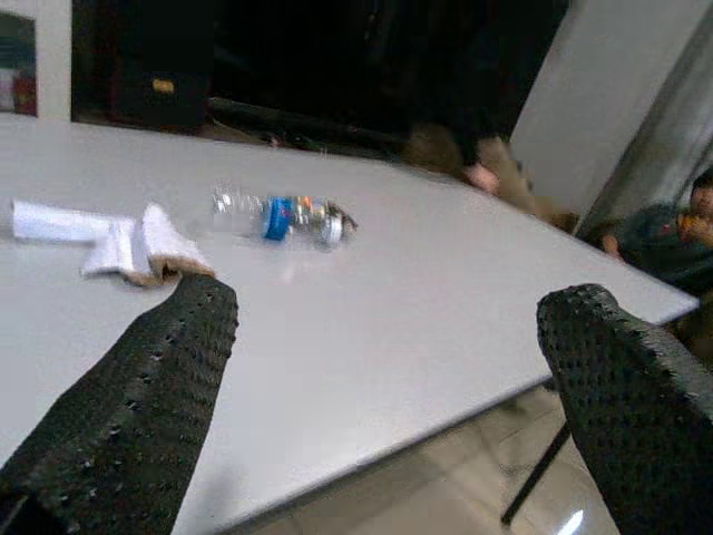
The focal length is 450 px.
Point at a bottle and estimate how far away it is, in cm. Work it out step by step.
Position in the image: (243, 214)
Edge pixels: (280, 241), (286, 196)
Apparent size = sqrt((286 - 280)^2 + (241 - 196)^2) = 45 px
Actual size ≈ 5.0 cm
Distance = focal length * actual size / apparent size = 450 * 5.0 / 45 = 50.0 cm
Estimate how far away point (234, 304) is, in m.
0.099
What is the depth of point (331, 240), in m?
0.542
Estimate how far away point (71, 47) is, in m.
0.966
